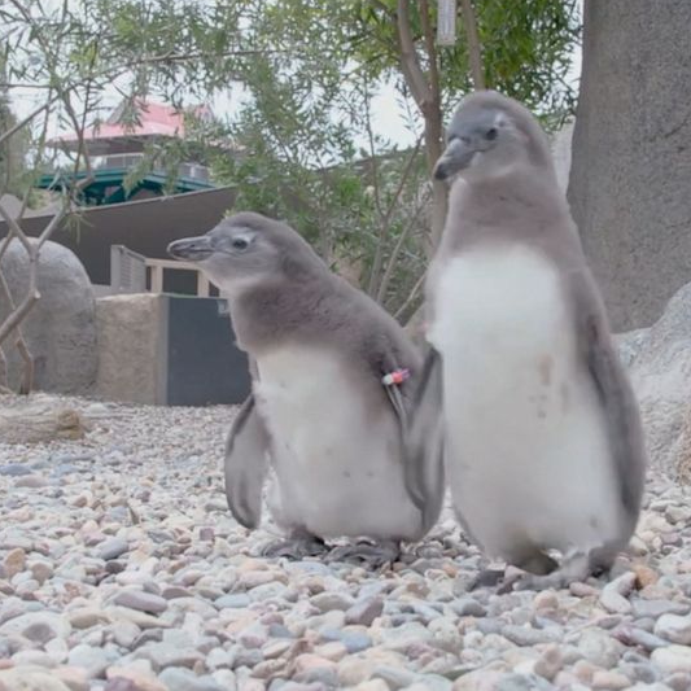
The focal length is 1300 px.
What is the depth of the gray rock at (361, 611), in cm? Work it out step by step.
Edge pixels: (344, 621), (383, 606)
True size ≈ 6.2 cm
Apparent size = sqrt((383 - 344)^2 + (621 - 606)^2) = 42 px
Depth = focal length * true size / apparent size = 1300 * 6.2 / 42 = 191.9 cm
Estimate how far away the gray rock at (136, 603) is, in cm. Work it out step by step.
Edge pixels: (114, 594), (167, 607)
True size ≈ 8.4 cm
Apparent size = sqrt((167 - 114)^2 + (607 - 594)^2) = 55 px
Depth = focal length * true size / apparent size = 1300 * 8.4 / 55 = 198.5 cm
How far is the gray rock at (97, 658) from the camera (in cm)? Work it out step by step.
Edge pixels: (68, 652), (120, 656)
True size ≈ 6.5 cm
Apparent size = sqrt((120 - 68)^2 + (656 - 652)^2) = 52 px
Depth = focal length * true size / apparent size = 1300 * 6.5 / 52 = 162.5 cm
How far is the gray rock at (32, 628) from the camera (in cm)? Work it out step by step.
Edge pixels: (1, 630), (71, 625)
True size ≈ 9.8 cm
Apparent size = sqrt((71 - 1)^2 + (630 - 625)^2) = 70 px
Depth = focal length * true size / apparent size = 1300 * 9.8 / 70 = 182.0 cm
